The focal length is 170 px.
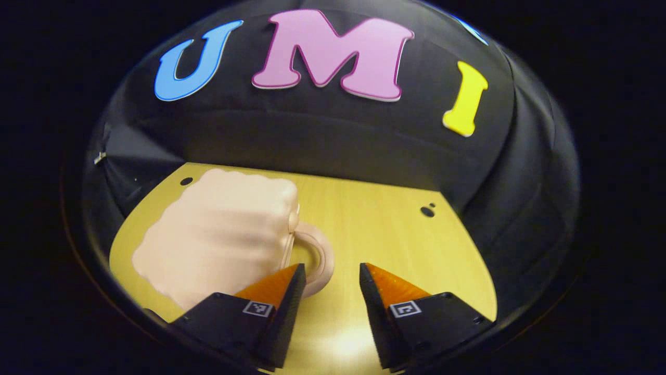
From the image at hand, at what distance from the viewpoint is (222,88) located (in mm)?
273

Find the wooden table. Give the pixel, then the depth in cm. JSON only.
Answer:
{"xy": [384, 229], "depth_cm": 36.8}

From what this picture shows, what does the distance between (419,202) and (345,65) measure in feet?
1.556

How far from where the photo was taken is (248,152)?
0.462 meters

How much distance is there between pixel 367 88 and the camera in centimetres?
28.3

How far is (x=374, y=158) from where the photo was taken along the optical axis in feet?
1.494

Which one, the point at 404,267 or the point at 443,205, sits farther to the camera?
the point at 443,205

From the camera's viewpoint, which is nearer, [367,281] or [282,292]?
[282,292]

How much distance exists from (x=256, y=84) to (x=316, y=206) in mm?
367

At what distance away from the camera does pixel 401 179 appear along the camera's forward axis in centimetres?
51.5

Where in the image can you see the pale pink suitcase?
(219, 234)

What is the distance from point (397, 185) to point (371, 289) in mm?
495

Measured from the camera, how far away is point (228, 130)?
392 mm

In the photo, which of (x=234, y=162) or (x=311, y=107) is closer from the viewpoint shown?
(x=311, y=107)

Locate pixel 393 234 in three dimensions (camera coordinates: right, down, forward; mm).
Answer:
(142, 117, 358)

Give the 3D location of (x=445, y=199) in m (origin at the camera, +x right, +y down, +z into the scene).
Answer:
(0.440, 0.039, 0.543)

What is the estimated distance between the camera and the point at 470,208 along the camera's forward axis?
52.2 centimetres

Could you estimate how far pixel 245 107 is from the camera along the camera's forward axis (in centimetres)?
33.0

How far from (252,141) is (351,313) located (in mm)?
522
